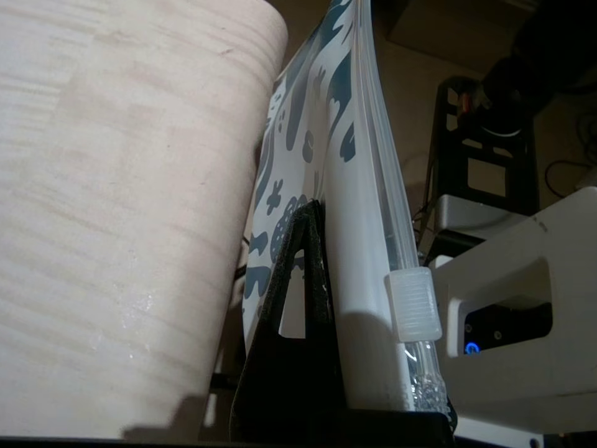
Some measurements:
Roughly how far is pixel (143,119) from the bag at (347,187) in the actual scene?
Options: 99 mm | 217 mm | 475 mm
217 mm
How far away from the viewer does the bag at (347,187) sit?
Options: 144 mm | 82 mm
82 mm
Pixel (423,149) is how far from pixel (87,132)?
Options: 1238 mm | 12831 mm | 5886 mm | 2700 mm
1238 mm
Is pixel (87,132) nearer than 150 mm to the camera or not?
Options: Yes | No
No
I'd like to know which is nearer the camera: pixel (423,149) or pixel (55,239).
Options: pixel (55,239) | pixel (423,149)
pixel (55,239)
